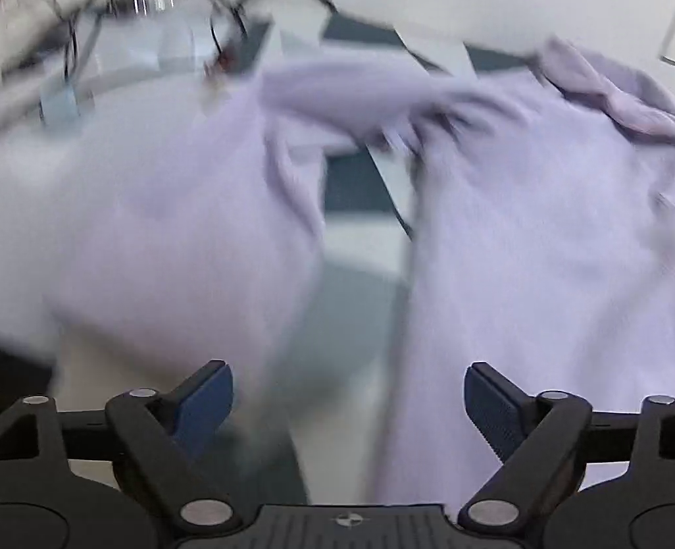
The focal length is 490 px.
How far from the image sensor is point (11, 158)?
34.9cm

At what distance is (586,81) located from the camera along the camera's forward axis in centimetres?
47.3

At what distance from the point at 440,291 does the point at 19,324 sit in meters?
0.28

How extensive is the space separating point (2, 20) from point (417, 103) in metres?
0.52

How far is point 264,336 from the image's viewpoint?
0.28 m

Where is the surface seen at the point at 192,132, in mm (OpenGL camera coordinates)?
(-107, 103, -342)

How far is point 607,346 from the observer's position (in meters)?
0.30

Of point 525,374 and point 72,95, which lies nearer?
point 525,374

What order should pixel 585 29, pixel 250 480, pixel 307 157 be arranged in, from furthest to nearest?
1. pixel 585 29
2. pixel 307 157
3. pixel 250 480

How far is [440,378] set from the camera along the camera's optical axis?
0.29 meters

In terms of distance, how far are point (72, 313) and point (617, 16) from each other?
0.68m

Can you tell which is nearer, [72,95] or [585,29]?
[72,95]

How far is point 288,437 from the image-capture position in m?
0.26

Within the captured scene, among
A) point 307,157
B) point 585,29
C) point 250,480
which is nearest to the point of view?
point 250,480

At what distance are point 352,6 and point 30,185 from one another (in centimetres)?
45.2

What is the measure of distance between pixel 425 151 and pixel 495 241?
107 millimetres

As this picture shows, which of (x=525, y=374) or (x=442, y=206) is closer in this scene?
(x=525, y=374)

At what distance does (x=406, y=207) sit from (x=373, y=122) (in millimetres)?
79

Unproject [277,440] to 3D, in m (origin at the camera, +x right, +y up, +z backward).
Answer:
(-0.033, -0.091, -0.259)

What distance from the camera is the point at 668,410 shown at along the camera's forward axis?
0.273 feet

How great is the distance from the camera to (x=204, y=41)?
50.4cm

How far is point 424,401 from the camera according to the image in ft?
0.92

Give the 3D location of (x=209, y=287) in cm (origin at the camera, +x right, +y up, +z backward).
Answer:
(-7.7, -0.8, -28.9)
